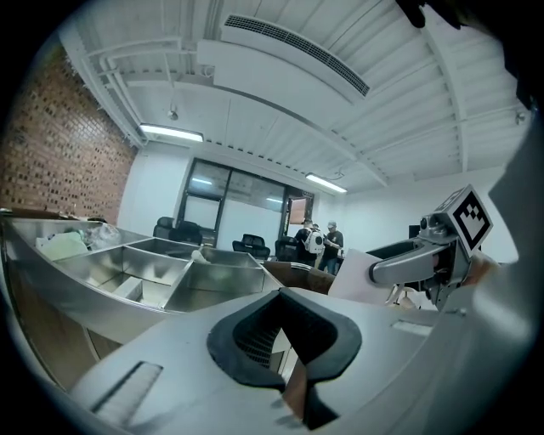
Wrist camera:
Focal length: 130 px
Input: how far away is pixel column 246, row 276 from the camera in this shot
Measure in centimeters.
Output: Depth: 34.4 centimeters.
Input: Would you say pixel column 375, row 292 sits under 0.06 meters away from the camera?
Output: No.
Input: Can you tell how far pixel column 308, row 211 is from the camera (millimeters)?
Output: The depth is 3910 millimeters.
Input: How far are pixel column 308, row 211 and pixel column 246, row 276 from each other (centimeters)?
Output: Somewhere around 376.3 centimeters.
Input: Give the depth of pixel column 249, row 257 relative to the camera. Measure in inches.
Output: Around 21.4 inches.
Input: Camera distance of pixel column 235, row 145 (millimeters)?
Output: 2494 millimeters, roughly.
